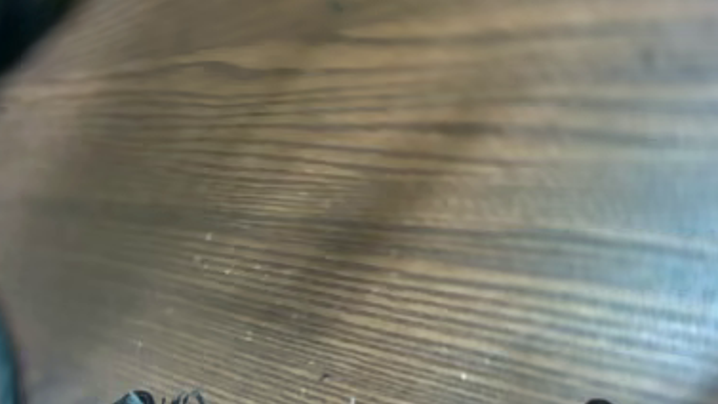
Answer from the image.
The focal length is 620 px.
depth to pixel (x=248, y=214) - 25 centimetres
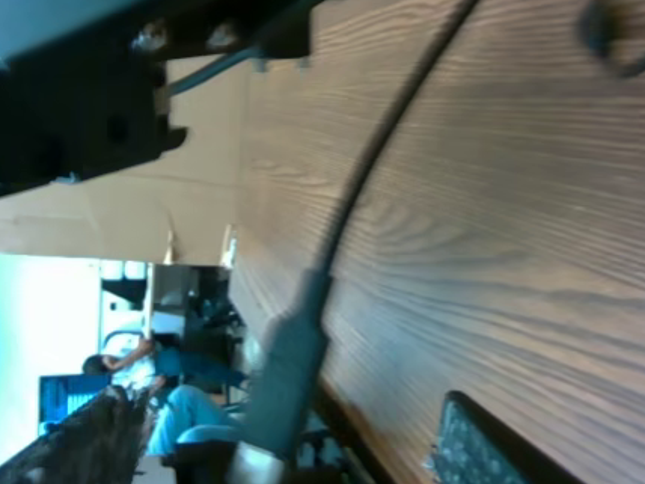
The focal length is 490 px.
depth to pixel (x=333, y=116) - 51 centimetres
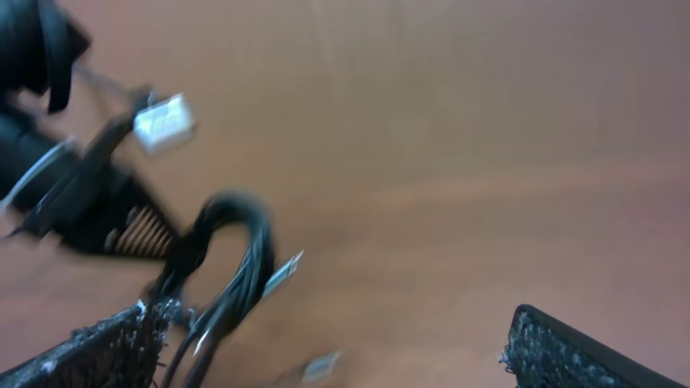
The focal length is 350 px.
depth to pixel (x=87, y=134) - 95 centimetres
